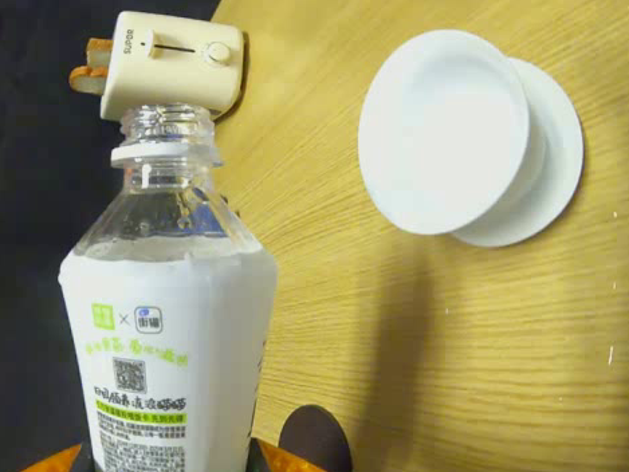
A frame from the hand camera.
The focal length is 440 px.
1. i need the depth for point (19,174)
45.9 centimeters
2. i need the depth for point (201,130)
11.6 centimeters
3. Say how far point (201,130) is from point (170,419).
8.9 centimeters
